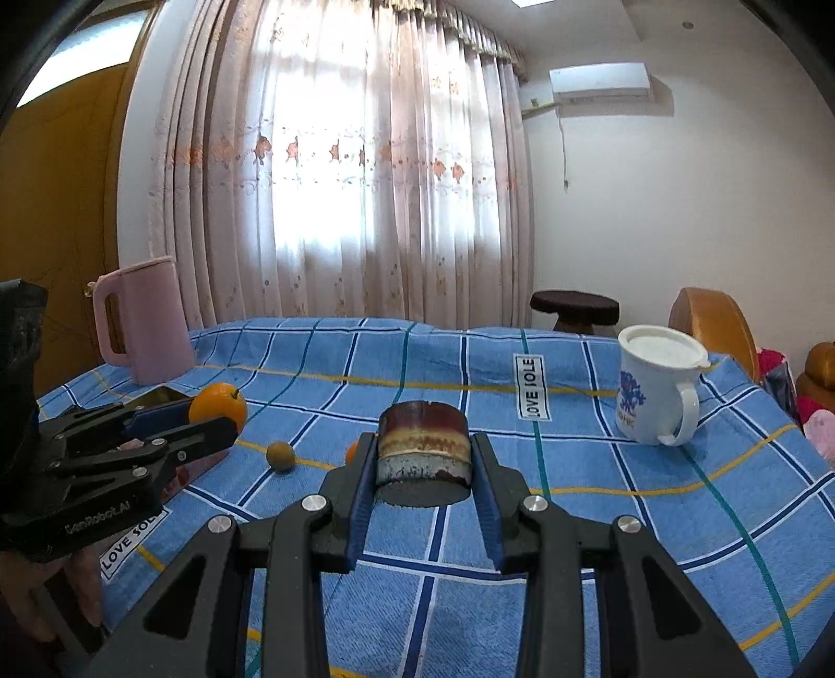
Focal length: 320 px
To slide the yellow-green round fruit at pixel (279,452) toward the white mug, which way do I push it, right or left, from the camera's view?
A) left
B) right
B
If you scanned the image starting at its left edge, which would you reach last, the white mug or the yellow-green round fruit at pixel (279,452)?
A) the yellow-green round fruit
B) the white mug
B
